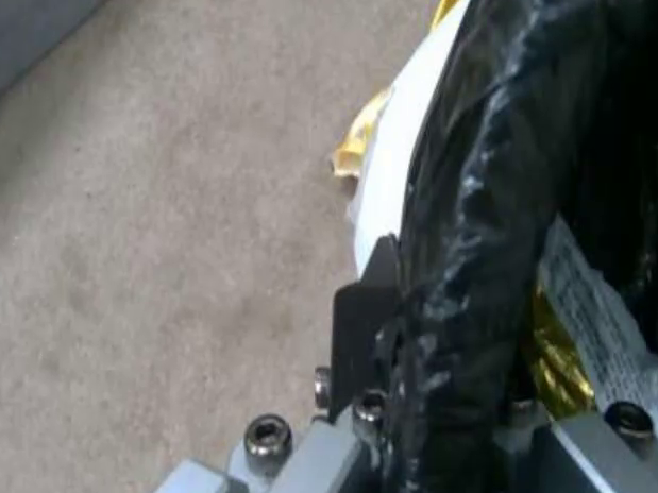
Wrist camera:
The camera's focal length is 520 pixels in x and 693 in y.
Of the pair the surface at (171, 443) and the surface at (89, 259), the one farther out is the surface at (89, 259).
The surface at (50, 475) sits 0.433 m from the camera.
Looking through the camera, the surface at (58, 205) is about 0.528 m away.
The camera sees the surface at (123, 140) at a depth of 0.544 m.
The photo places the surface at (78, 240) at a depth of 0.510 m.
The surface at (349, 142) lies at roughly 0.470 m from the camera.
